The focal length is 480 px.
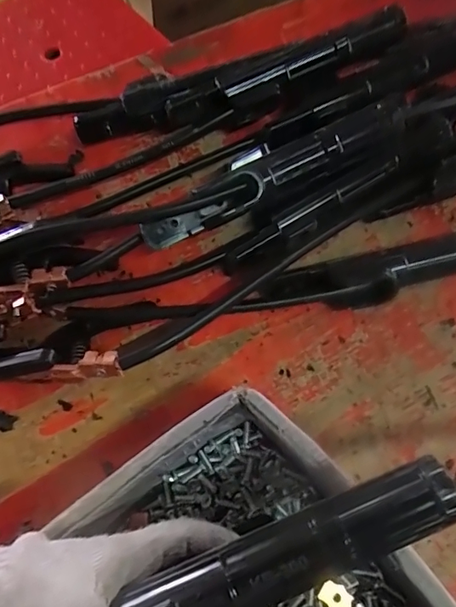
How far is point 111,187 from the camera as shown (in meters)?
0.378

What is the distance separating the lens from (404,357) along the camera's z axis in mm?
324

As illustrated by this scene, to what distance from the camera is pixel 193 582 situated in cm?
20.5

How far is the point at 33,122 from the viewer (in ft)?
1.269

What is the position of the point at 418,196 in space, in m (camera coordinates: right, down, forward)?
(0.136, -0.076, 0.339)

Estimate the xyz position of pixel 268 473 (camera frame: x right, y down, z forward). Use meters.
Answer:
(0.024, 0.102, 0.285)

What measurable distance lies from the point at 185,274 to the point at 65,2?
666 millimetres

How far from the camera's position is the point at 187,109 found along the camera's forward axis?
355 millimetres

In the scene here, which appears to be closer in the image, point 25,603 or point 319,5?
point 25,603

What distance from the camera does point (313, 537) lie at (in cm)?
20.5

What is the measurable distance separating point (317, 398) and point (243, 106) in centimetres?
22.1

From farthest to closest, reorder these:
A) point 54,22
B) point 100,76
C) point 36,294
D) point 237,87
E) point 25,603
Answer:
point 54,22 > point 100,76 > point 237,87 > point 36,294 > point 25,603

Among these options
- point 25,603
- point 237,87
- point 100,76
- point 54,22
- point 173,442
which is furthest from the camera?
point 54,22

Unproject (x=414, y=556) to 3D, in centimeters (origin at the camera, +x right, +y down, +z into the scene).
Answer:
(9.0, 12.1, 22.9)

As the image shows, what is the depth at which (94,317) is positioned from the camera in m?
0.322

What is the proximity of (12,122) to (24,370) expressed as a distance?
217 millimetres

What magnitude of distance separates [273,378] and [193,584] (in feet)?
0.475

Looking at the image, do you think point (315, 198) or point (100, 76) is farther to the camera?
point (100, 76)

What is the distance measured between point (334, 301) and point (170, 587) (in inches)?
7.81

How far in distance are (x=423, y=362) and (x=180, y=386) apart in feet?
0.539

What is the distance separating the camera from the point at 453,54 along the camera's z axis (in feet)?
1.277

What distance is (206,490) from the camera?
0.284 m

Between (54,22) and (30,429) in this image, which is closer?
(30,429)
